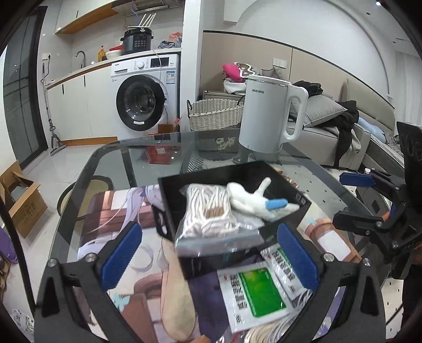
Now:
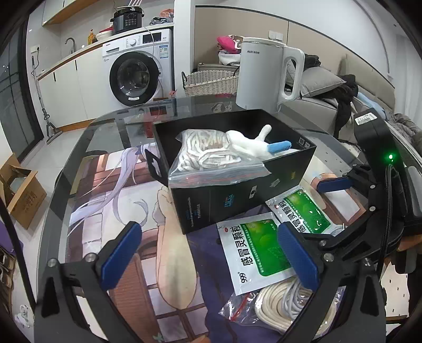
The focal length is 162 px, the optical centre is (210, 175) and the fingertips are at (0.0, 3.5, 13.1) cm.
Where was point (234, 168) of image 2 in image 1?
[232, 237]
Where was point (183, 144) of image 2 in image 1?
[187, 206]
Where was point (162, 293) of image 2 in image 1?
[165, 328]
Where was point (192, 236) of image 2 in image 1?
[194, 282]
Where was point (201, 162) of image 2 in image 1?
[204, 231]
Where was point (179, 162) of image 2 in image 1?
[184, 228]
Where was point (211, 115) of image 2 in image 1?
[214, 169]
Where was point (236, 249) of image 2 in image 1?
[233, 295]
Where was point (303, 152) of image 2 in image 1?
[298, 210]
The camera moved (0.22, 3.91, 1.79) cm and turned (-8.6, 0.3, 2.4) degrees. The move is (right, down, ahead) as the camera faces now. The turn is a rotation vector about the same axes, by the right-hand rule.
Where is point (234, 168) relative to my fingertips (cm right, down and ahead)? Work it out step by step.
Same point in image 1: (232, 237)
Lens distortion: too large to triangulate
Estimated depth: about 12.8 cm
Right of the camera = (x - centre x) * depth / focal length = (234 - 210) * 12.8 / 162 = 1.9 cm
Down from the camera = (y - centre y) * depth / focal length = (168 - 175) * 12.8 / 162 = -0.6 cm
From the fingertips = (right, down, depth) - fingertips = (1.9, -0.6, 12.8) - (0.0, 3.5, 13.1) = (1.9, -4.1, -0.3) cm
Would closing now pinch that exact spot? no
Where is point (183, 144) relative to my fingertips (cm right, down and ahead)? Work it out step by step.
Same point in image 1: (187, 206)
Lens distortion: small
With the camera's turn undone = (187, 206) rotated by (8.6, -0.3, -2.4) degrees = (187, 182)
Parallax in y = 182 - 144 = 38 px
Pixels from centre = 182 - 175 = 7 px
Depth = (focal length * move down - pixels from centre * move ahead) / parallax = (162 * 3.91 - 7 * 1.79) / 38 = (633.42 - 12.53) / 38 = 620.89 / 38 = 16.3 cm
Right of the camera = (x - centre x) * depth / focal length = (183 - 210) * 16.3 / 162 = -2.7 cm
Down from the camera = (y - centre y) * depth / focal length = (144 - 175) * 16.3 / 162 = -3.1 cm
From the fingertips = (right, down, depth) - fingertips = (-2.7, -3.1, 16.3) - (0.0, 3.5, 13.1) = (-2.7, -6.6, 3.2) cm
Would closing now pinch that exact spot? no
